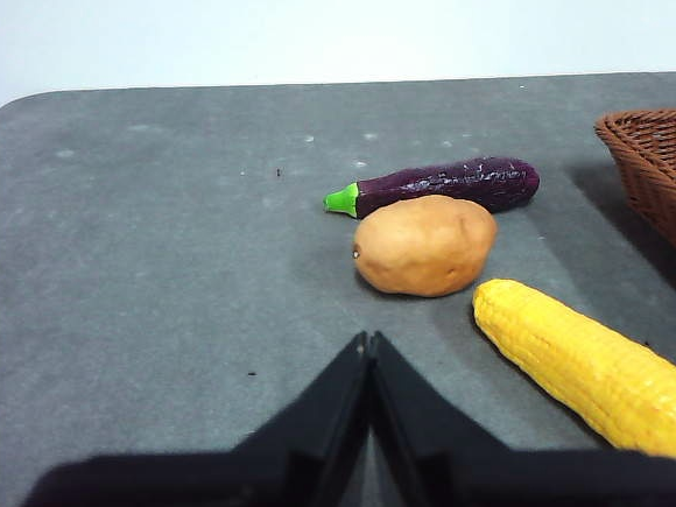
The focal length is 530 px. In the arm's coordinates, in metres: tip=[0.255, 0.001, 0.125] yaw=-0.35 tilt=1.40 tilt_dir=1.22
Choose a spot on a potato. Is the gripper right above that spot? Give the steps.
Potato: at (424, 245)
Where the gripper would land: below the picture
Gap right in the picture ~ 0.032 m
Gap up in the picture ~ 0.158 m
Picture right, in the arm's axes = (cos(yaw), sin(yaw)) = (cos(-0.35), sin(-0.35)) = (0.939, -0.343)
Picture up, in the arm's axes = (-sin(yaw), cos(yaw)) = (0.343, 0.939)
Move = gap right * picture right + gap up * picture up = 0.032 * (0.939, -0.343) + 0.158 * (0.343, 0.939) = (0.084, 0.137) m
Goal = tip + move = (0.255, 0.001) + (0.084, 0.137) = (0.339, 0.138) m
Length of the move = sqrt(0.084**2 + 0.137**2) = 0.161 m
Lined up (within 0.02 m)? 0.161 >= 0.02, so no
